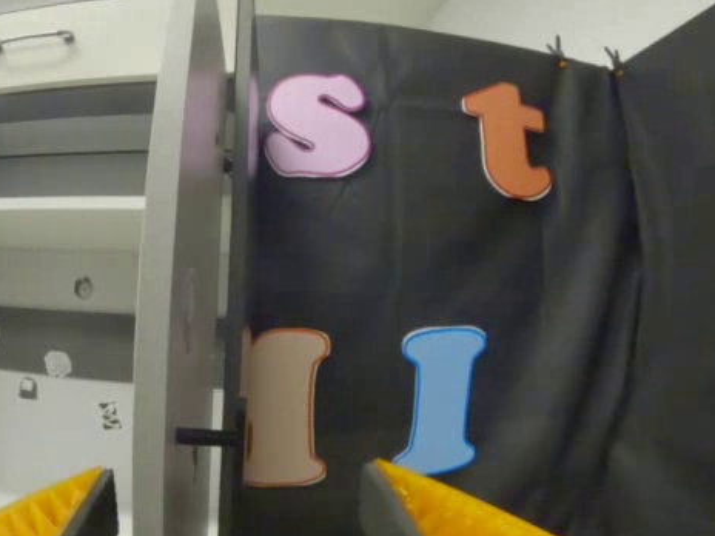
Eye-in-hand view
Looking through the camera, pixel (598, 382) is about 852 mm away.
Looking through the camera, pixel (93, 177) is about 703 mm away.
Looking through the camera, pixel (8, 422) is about 635 mm away.
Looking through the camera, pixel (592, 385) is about 851 mm away.
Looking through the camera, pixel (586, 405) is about 842 mm away.
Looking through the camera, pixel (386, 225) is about 834 mm away.
